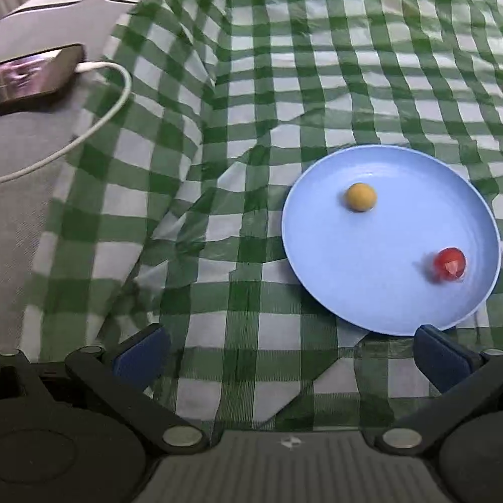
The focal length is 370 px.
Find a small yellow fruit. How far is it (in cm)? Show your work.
Position in the image: (360, 197)
Edge pixels: (345, 197), (376, 197)
Size in pixels = 376 - 345 = 31 px
Real size ≈ 2.9 cm
Depth = focal length × real size / size in pixels = 370 × 2.9 / 31 = 34.6 cm
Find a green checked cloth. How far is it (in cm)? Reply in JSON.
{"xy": [293, 34], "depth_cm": 52.3}
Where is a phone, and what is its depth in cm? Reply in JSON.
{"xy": [33, 81], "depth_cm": 22.1}
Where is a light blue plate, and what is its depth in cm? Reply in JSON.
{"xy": [365, 265], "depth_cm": 31.8}
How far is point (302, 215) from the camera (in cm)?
33.4
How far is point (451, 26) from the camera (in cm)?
50.0
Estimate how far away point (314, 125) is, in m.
0.41
